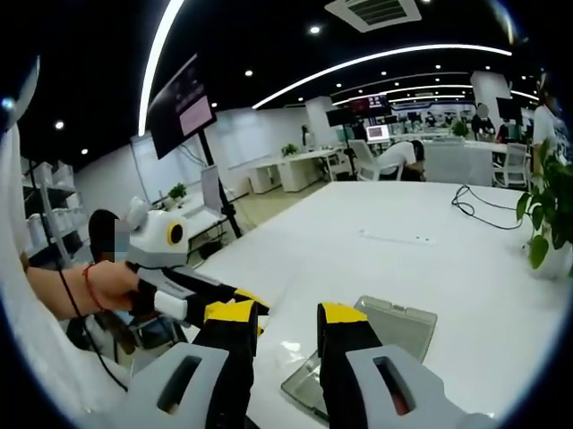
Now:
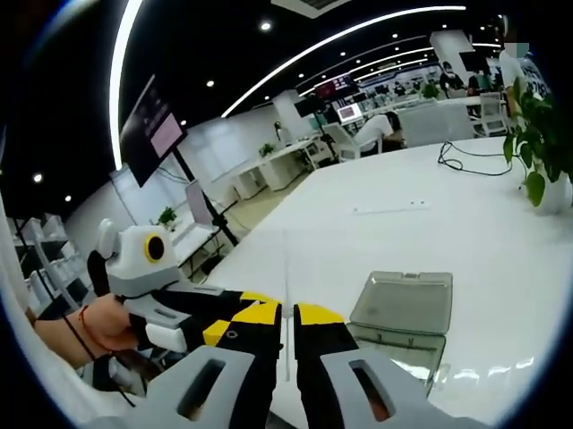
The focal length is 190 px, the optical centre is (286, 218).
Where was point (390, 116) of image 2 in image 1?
[416, 145]
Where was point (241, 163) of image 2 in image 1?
[261, 157]
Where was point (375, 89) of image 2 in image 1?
[407, 115]
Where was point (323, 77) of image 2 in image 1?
[360, 91]
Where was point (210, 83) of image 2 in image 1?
[249, 73]
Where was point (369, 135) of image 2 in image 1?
[392, 159]
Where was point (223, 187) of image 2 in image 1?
[238, 176]
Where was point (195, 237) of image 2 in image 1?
[201, 220]
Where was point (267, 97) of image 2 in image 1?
[300, 99]
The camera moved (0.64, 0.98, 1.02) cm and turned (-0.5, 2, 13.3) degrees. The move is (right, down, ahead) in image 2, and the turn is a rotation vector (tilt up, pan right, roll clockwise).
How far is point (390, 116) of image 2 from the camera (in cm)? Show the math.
Same point in image 1: (416, 145)
Lens distortion: too large to triangulate
Estimated depth: about 173.8 cm
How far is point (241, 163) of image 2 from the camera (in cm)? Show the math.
Same point in image 1: (261, 157)
Lens distortion: small
Corrected for the turn = (261, 157) rotated by (0.5, -2, -13.3) degrees = (240, 163)
Disparity in x = 240 - 241 = -1 px, too small to triangulate
Estimated depth: about 539.7 cm
